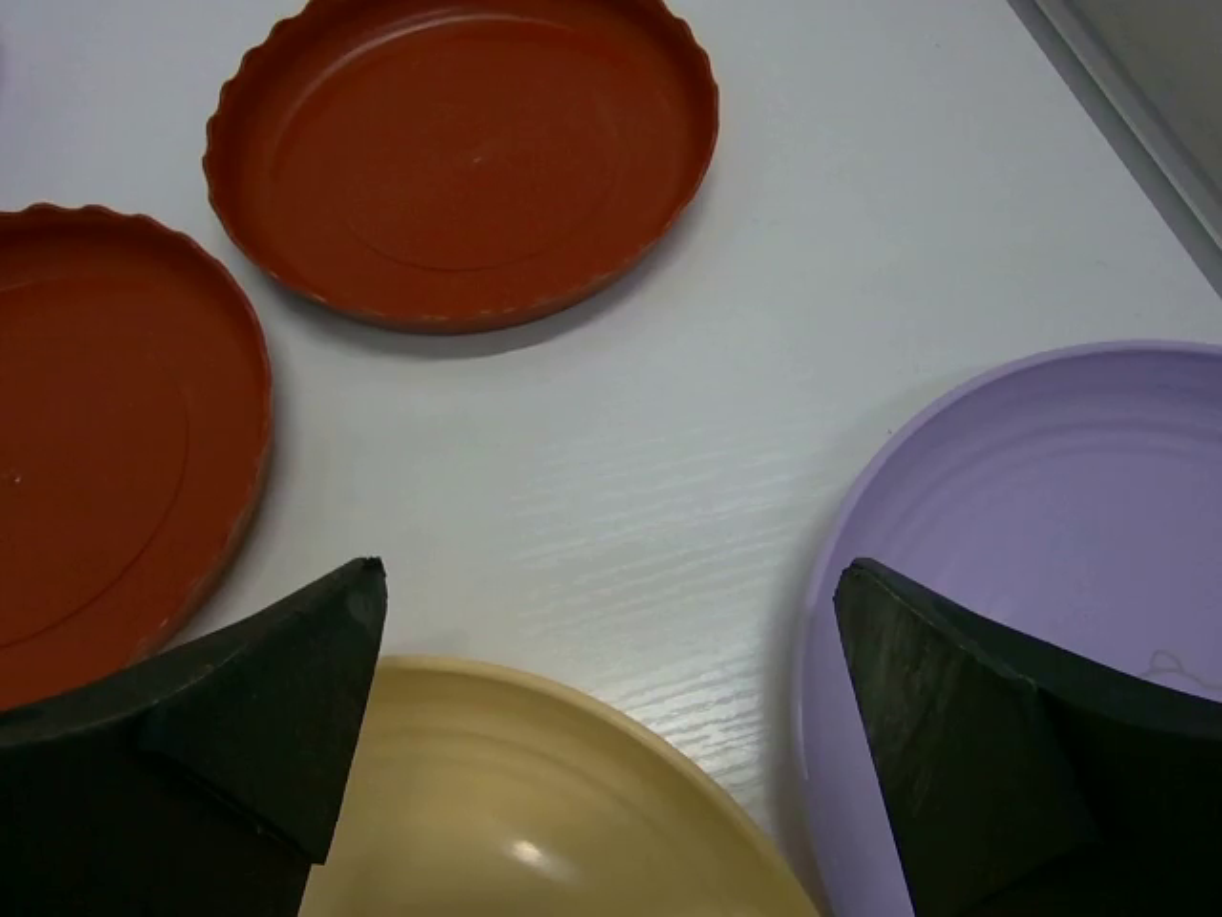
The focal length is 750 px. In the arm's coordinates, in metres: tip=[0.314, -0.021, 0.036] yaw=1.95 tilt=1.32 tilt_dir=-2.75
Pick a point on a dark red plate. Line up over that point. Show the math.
Dark red plate: pixel (468, 153)
Where the gripper would land: (626, 641)
Offset right in the picture ≈ -0.055 m
Offset up in the picture ≈ 0.176 m
Picture right, in the arm's axes = (cos(yaw), sin(yaw)) = (cos(1.95), sin(1.95)) = (-0.370, 0.929)
Picture up, in the arm's axes = (-sin(yaw), cos(yaw)) = (-0.929, -0.370)
Move = offset right * picture right + offset up * picture up = -0.055 * (-0.370, 0.929) + 0.176 * (-0.929, -0.370) = (-0.143, -0.116) m
Goal = tip + move = (0.314, -0.021) + (-0.143, -0.116) = (0.171, -0.137) m
Distance to move = sqrt((-0.143)^2 + (-0.116)^2) = 0.184 m
Lined up to begin with (within 0.02 m)? 0.184 >= 0.02, so no
